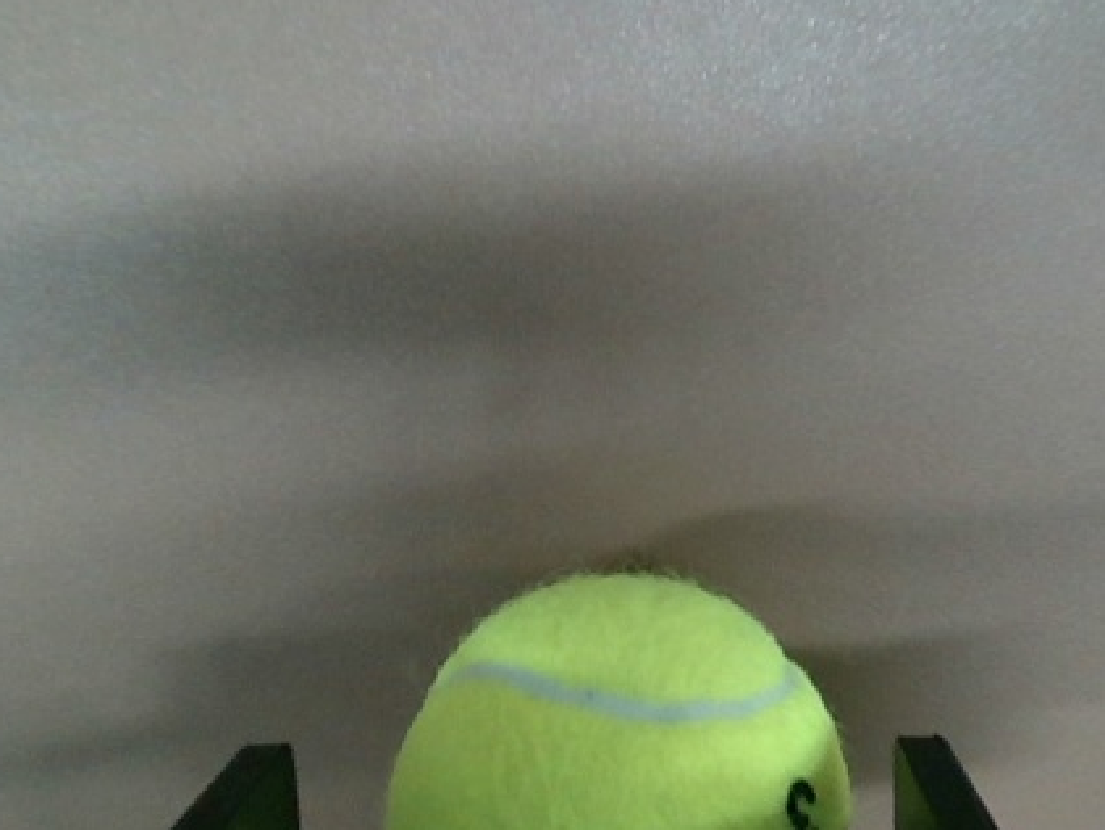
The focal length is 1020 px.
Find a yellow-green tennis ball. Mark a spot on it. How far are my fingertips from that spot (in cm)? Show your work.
Where the fingertips would meet: pixel (597, 768), depth ≈ 16.4 cm
Yellow-green tennis ball: pixel (620, 812), depth ≈ 12.7 cm
Forward = object depth - fingertip depth = 12.7 - 16.4 = -3.7 cm
Right of the fingertips ≈ 0.5 cm
Down from the fingertips ≈ -0.8 cm
Distance = √(forward² + right² + down²) = √((-3.7)² + 0.5² + (-0.8)²) = 3.8 cm
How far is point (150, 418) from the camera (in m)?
0.168
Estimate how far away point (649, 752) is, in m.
0.130
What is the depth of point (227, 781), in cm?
13.7
